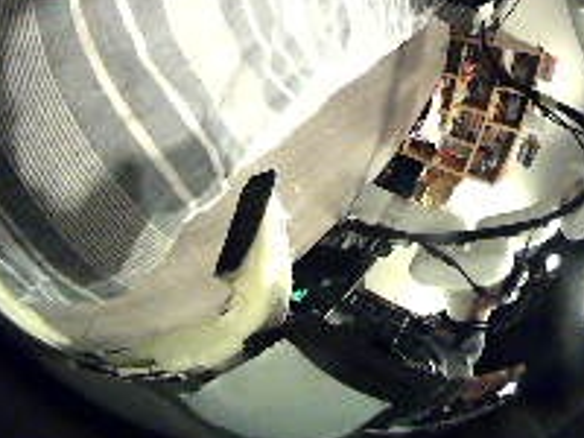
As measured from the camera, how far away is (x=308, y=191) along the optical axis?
25.3 cm

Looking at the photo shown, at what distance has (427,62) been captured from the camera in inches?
15.30

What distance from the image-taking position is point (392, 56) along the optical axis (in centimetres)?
22.5

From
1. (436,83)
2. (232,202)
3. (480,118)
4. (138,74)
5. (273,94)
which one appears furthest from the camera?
(480,118)

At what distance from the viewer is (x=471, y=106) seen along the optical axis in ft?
5.489

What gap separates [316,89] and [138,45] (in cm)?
11.5

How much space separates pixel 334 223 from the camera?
395 mm

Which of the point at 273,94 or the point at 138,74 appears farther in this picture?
the point at 273,94

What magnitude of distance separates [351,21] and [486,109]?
2468 mm

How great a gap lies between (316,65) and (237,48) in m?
0.064

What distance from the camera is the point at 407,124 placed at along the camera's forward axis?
463 millimetres

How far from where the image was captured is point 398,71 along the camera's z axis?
26.7cm

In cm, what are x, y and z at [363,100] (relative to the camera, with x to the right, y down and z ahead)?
(8.6, -12.7, 22.8)

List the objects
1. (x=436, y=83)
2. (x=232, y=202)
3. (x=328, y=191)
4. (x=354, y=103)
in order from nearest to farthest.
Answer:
(x=232, y=202) → (x=354, y=103) → (x=328, y=191) → (x=436, y=83)

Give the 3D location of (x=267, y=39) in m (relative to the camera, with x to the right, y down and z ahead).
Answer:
(-0.013, -0.079, 0.079)

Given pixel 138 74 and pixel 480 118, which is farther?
pixel 480 118

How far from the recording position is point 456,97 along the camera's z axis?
1704 millimetres

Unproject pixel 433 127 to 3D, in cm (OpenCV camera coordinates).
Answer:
(108.4, -55.1, 145.5)

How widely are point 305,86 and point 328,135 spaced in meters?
0.096

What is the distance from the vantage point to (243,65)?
0.082 m

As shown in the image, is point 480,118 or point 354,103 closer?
point 354,103

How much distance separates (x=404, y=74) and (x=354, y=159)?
0.577 feet

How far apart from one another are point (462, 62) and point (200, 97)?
2.433m
